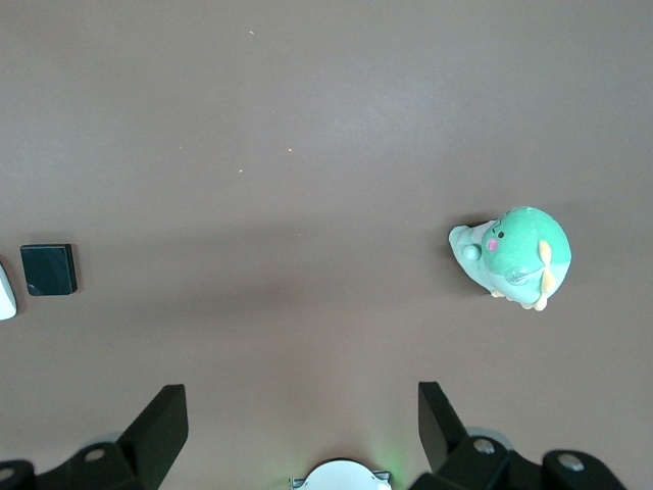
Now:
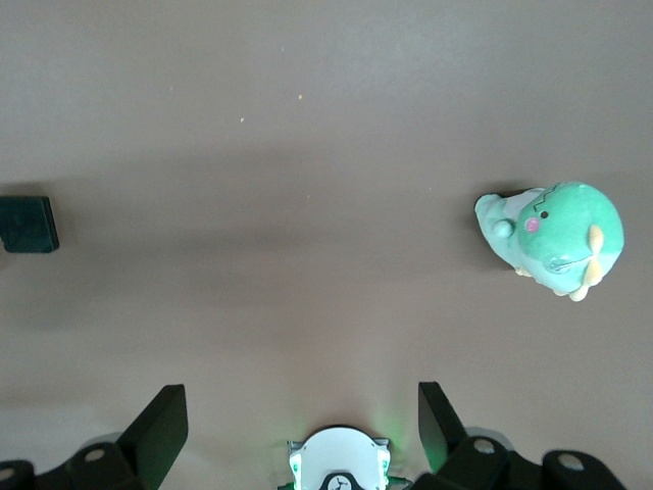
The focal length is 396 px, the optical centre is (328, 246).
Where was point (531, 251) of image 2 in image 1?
[494, 268]
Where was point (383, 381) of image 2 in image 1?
[379, 410]
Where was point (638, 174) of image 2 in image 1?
[588, 202]
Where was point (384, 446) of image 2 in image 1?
[385, 480]
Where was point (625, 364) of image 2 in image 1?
[610, 383]
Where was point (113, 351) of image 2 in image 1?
[121, 390]
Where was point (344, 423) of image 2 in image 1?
[344, 456]
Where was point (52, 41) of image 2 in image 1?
[84, 114]
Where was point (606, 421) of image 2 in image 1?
[602, 444]
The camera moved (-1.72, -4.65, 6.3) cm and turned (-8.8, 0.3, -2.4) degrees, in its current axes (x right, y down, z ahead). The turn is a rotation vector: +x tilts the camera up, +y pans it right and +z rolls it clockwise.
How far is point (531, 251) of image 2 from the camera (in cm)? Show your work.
Same point in image 1: (494, 268)
Lens distortion: small
With the camera's turn undone = (494, 268) rotated by (8.8, -0.3, 2.4) degrees = (492, 214)
Shift in x = 492 - 531 = -39 px
Pixels from centre = 492 - 328 = 164 px
Depth = (focal length * move right - pixels from centre * move ahead) / shift = (396 * (-1.72) - 164 * 6.3) / (-39) = (-681.12 - 1033.2) / (-39) = -1714.32 / (-39) = 44.0 cm
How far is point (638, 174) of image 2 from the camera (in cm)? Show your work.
Same point in image 1: (588, 202)
Lens distortion: small
With the camera's turn undone = (588, 202) rotated by (8.8, -0.3, 2.4) degrees = (595, 150)
Shift in x = 595 - 638 = -43 px
Pixels from centre = 595 - 328 = 267 px
Depth = (focal length * move right - pixels from centre * move ahead) / shift = (396 * (-1.72) - 267 * 6.3) / (-43) = (-681.12 - 1682.1) / (-43) = -2363.22 / (-43) = 55.0 cm
